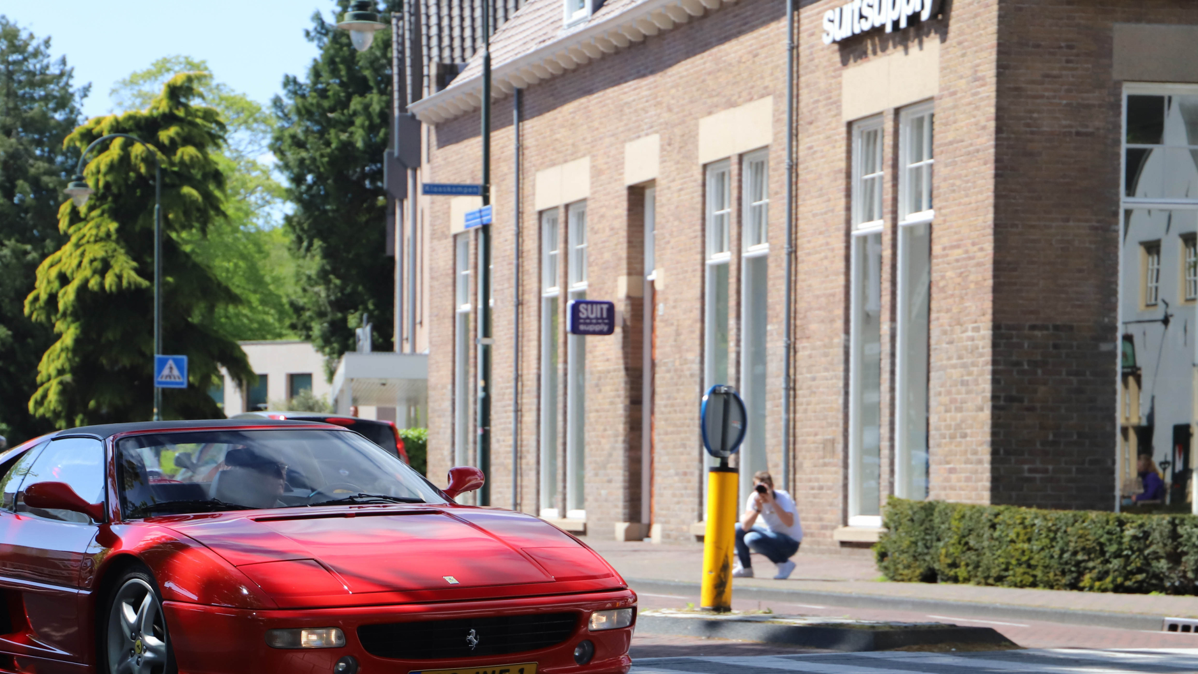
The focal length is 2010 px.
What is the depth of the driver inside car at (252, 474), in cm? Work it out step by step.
Edge pixels: (219, 468), (280, 498)
Actual size ≈ 32.3 cm
Size in pixels = √((280 - 219)² + (498 - 468)²) = 68 px
Depth = focal length × actual size / size in pixels = 2010 × 32.3 / 68 = 954.7 cm
